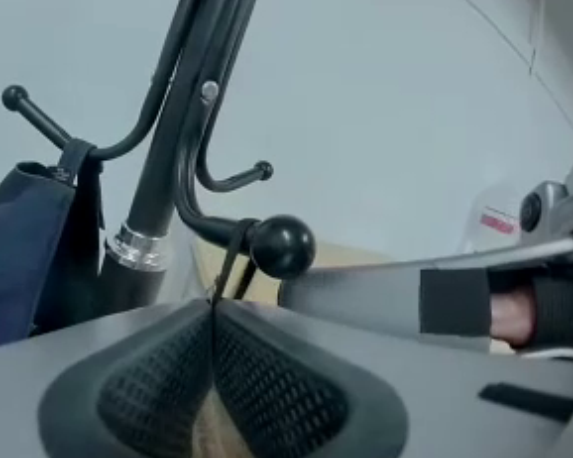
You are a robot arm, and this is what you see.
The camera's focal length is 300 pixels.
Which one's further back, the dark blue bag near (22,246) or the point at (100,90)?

the point at (100,90)

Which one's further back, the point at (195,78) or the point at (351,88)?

the point at (351,88)

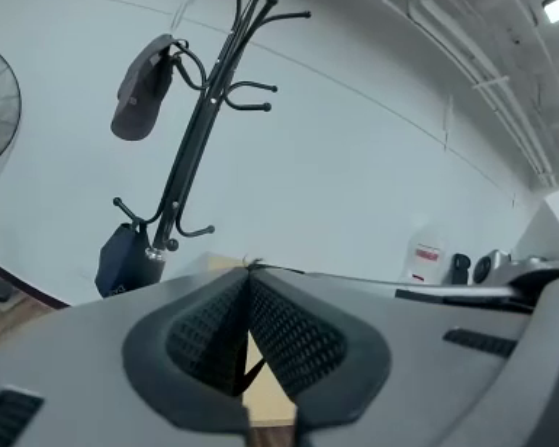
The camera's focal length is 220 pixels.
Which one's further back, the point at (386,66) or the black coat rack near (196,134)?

the point at (386,66)

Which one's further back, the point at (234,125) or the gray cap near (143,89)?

the point at (234,125)

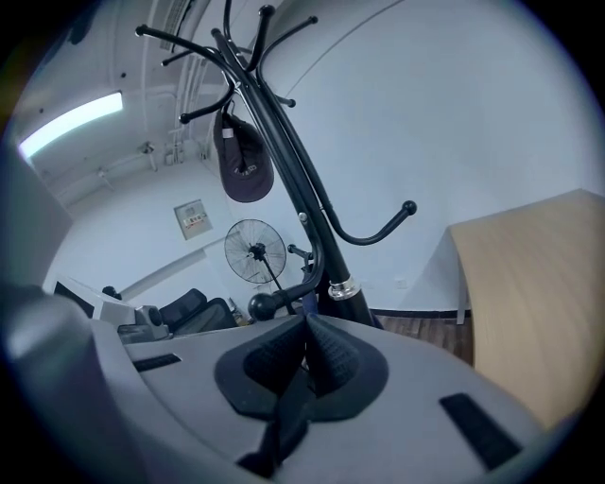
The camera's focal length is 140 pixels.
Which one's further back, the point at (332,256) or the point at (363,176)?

the point at (363,176)

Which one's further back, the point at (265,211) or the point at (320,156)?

the point at (265,211)

